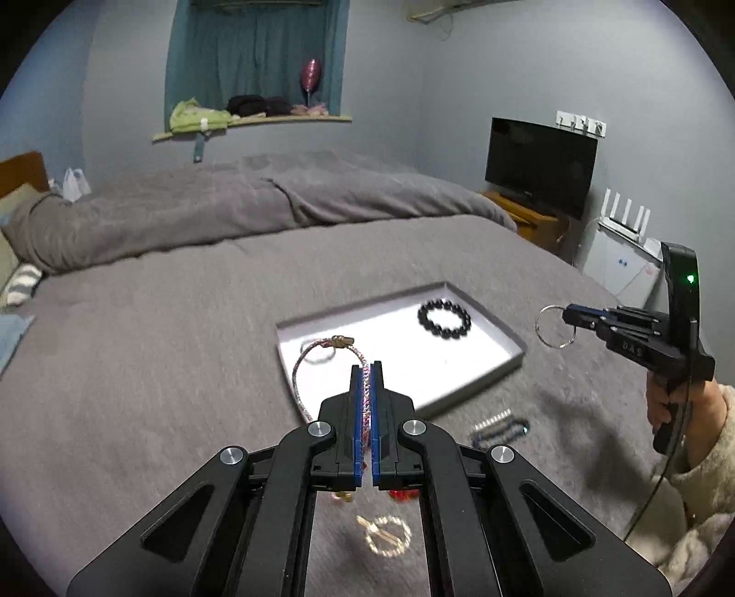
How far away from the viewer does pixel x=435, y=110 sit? 2059mm.
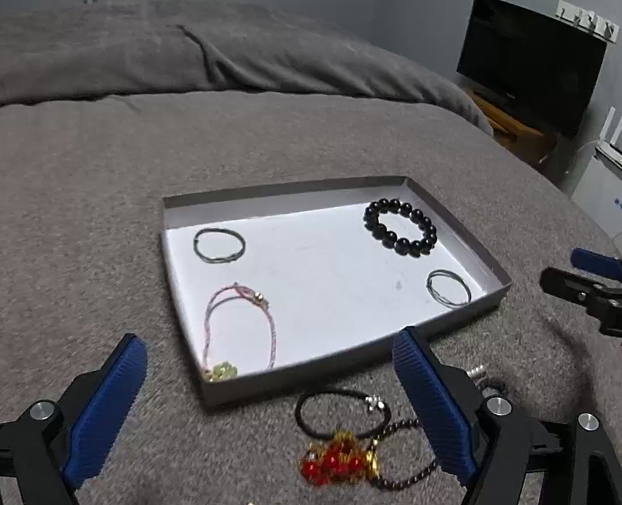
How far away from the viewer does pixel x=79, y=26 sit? 664mm.
